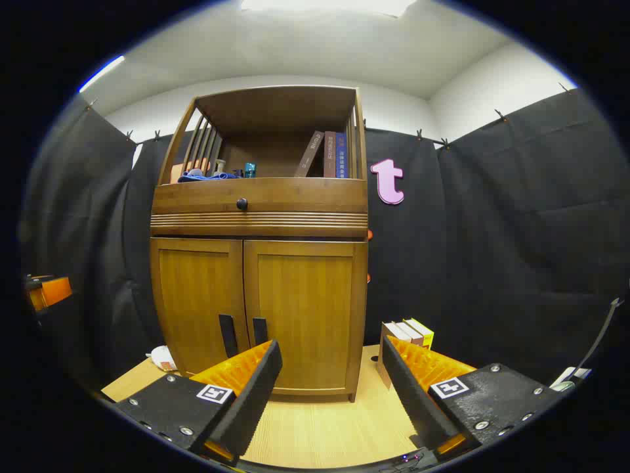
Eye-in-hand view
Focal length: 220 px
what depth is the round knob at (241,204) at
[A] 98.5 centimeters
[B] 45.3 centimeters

B

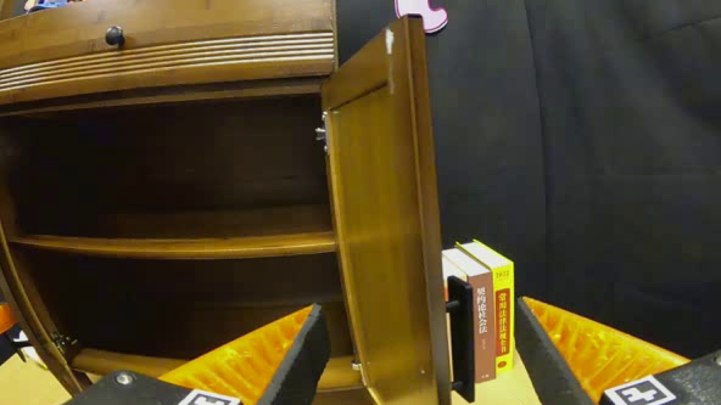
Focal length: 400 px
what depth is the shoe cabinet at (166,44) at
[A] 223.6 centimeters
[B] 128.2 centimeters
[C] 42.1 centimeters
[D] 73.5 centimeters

C

